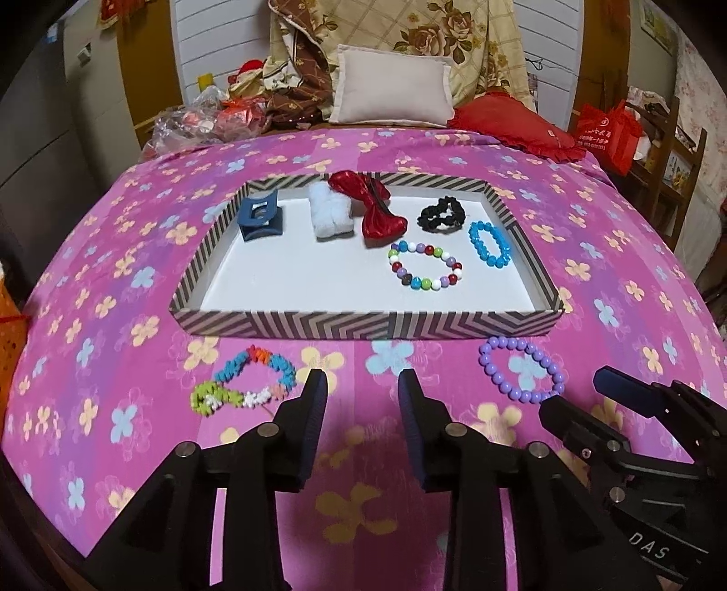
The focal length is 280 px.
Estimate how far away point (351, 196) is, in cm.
29.0
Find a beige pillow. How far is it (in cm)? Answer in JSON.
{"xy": [382, 87], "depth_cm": 70.1}
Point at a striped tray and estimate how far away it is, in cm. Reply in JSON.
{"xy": [248, 323], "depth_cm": 19.7}
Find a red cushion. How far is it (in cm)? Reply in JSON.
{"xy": [498, 116], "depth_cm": 59.6}
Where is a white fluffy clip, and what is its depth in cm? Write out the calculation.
Position in the image: (329, 206)
Edges: (310, 211), (351, 206)
Apparent size = √((351 - 310)² + (211 - 206)²) = 41 px
Actual size ≈ 4.3 cm
Depth = focal length × actual size / apparent size = 280 × 4.3 / 41 = 29.4 cm
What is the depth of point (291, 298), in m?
0.24
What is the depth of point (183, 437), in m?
0.16
